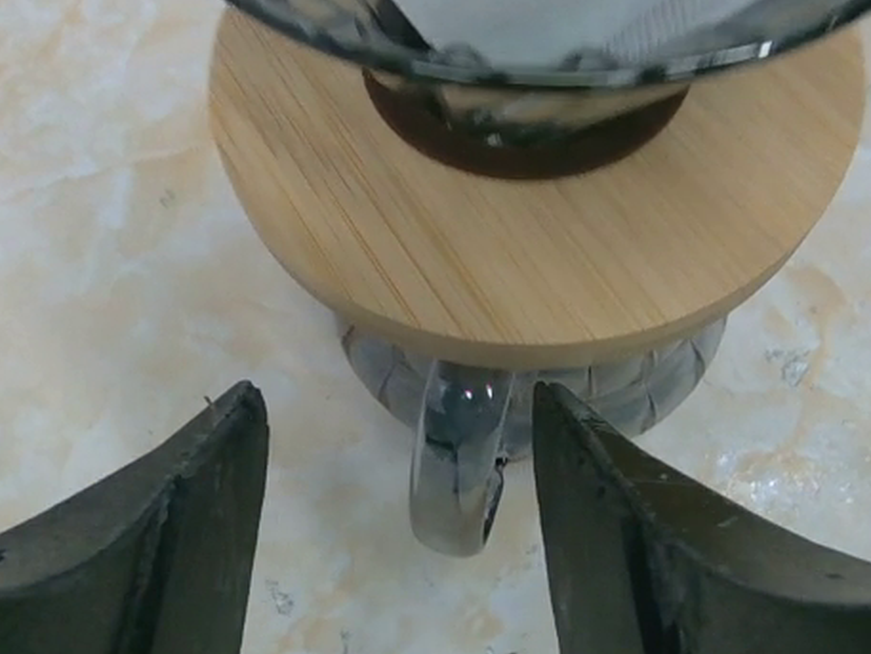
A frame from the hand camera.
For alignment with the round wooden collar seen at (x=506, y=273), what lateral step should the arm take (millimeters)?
right by 17 millimeters
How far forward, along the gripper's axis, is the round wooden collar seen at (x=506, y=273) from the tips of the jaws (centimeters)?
about 0.7 centimeters
